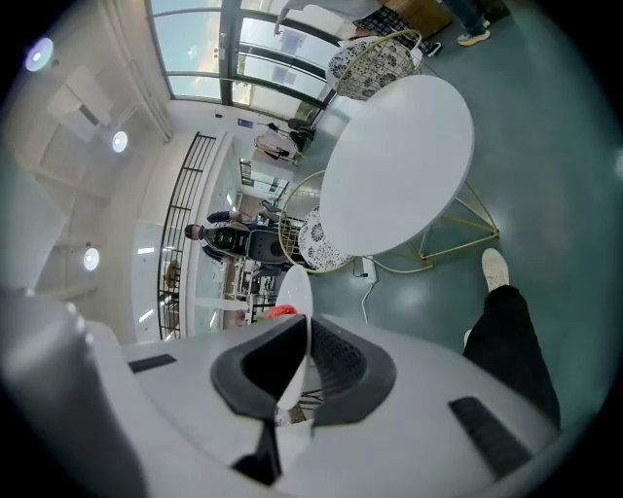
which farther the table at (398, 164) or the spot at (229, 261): the spot at (229, 261)
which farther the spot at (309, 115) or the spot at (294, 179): the spot at (294, 179)
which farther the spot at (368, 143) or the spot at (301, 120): the spot at (301, 120)
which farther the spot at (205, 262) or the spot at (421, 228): the spot at (205, 262)
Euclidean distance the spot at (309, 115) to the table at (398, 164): 446cm
